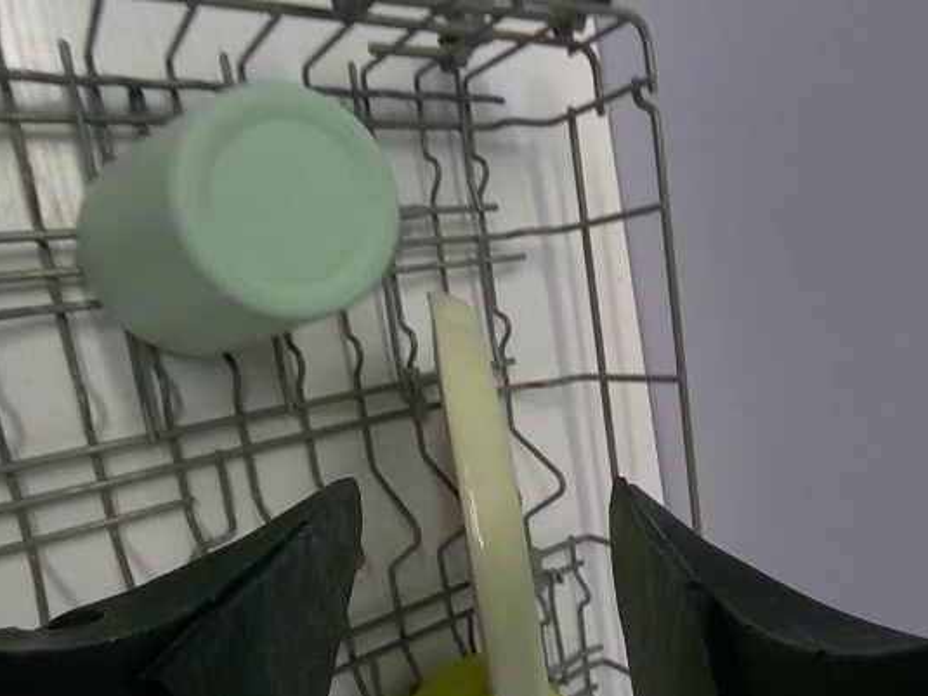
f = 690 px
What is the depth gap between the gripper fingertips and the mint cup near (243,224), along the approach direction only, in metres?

Something like 0.065 m.

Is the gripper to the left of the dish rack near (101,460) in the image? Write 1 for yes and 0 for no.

0

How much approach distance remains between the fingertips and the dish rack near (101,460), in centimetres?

Roughly 8.0 cm ahead of the tips.

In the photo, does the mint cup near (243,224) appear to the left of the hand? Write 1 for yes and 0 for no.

1

